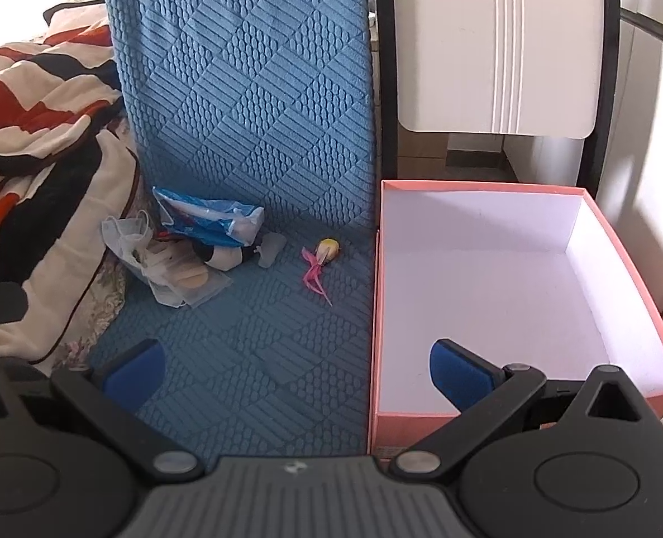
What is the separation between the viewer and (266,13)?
0.439 m

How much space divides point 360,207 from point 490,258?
208 mm

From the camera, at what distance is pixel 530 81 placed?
1.512 ft

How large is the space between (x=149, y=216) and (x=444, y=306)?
0.472 m

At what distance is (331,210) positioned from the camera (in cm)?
59.5

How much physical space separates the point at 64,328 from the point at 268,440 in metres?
0.285

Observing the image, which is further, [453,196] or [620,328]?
[453,196]

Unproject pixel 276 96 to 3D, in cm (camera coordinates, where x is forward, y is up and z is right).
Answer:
(50.5, 22.5, -7.0)

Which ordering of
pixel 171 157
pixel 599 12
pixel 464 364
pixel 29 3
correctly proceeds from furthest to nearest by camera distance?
1. pixel 29 3
2. pixel 171 157
3. pixel 599 12
4. pixel 464 364

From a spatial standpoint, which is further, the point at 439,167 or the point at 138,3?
the point at 439,167

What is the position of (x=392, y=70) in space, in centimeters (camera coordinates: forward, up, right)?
(46.5, 24.2, 7.9)

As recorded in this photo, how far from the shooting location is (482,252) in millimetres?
593

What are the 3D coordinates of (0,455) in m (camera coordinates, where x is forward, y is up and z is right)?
(0.045, -0.031, -0.051)

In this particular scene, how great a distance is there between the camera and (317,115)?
51.2 cm

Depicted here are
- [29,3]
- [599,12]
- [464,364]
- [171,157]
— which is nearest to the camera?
[464,364]

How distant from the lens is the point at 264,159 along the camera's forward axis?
565 millimetres

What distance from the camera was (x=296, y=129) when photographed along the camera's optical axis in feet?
1.738

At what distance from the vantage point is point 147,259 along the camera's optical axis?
0.577 metres

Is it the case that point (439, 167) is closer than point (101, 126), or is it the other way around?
point (101, 126)

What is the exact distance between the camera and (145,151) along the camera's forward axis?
1.846 ft

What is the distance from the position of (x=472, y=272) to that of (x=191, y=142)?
1.455 feet

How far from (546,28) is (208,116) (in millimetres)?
478

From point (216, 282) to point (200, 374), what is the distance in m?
0.157
